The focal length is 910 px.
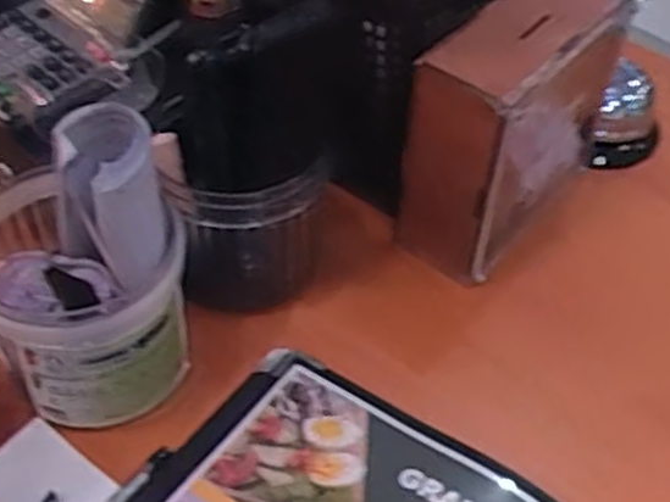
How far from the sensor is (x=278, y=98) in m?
0.583

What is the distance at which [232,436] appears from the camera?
1.700 feet

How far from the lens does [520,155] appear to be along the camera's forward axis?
561mm

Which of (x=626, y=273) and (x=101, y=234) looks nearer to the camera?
(x=101, y=234)

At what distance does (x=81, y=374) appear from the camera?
0.479 m

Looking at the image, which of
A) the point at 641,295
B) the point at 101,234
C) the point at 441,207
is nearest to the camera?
the point at 101,234

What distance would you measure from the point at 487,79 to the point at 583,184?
218 mm

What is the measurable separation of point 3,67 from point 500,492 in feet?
1.284

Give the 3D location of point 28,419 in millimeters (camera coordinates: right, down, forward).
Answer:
(-178, 98, 524)

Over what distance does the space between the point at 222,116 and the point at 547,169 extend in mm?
219

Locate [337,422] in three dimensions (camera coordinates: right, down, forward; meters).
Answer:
(0.001, 0.098, 0.522)

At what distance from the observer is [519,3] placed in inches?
21.99

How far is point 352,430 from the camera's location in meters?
0.517

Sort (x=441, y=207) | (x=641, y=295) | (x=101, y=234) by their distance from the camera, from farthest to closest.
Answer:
1. (x=641, y=295)
2. (x=441, y=207)
3. (x=101, y=234)

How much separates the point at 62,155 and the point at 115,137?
1.59 inches

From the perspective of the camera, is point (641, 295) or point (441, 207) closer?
point (441, 207)

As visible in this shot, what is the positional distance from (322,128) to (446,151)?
119 millimetres

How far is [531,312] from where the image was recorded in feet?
1.961

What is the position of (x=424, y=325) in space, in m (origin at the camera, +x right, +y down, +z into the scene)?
(0.057, 0.048, 0.587)

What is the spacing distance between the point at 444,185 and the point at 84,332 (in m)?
0.223

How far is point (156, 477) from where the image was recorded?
0.502 m

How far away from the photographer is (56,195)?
520mm

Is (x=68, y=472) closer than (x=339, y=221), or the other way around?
(x=68, y=472)
